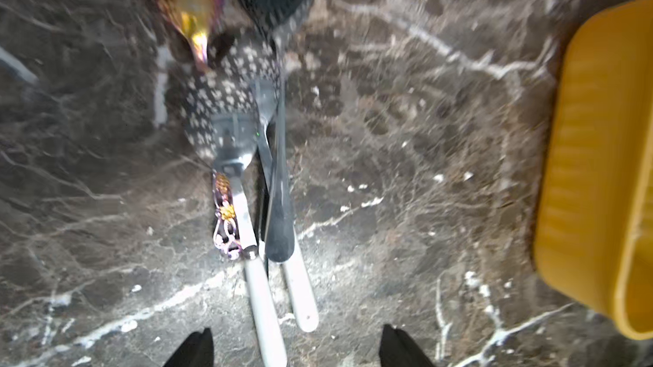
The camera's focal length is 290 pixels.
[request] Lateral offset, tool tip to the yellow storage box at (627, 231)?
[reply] right: 22.4 centimeters
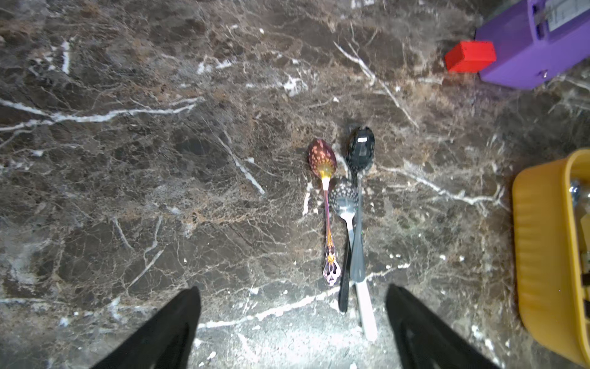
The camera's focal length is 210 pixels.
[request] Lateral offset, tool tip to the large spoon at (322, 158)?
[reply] right: 4.1 centimeters
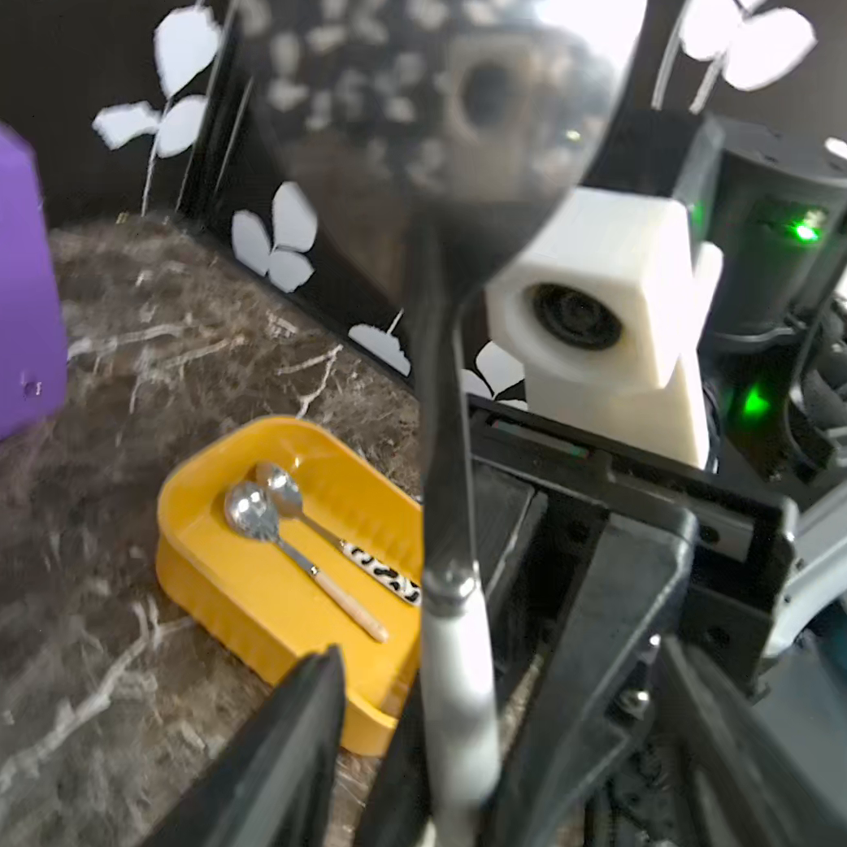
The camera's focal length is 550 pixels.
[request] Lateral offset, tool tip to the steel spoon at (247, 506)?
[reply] left: 19.8 centimeters
